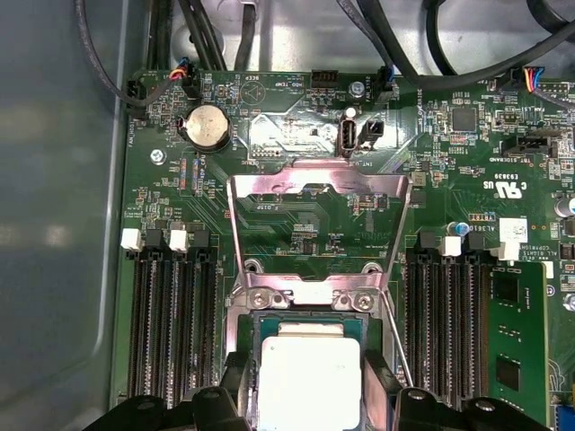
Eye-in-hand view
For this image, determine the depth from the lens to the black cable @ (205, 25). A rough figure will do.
I'd estimate 19cm.

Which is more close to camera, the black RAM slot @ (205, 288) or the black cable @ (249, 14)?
The black RAM slot is closer.

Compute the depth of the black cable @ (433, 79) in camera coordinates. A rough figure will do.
It's 16cm away.

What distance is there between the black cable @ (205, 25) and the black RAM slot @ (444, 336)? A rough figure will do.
roughly 19cm

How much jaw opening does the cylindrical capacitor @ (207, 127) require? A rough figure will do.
It's about 2cm across.

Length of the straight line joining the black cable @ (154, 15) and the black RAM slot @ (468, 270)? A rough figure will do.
Roughly 21cm.

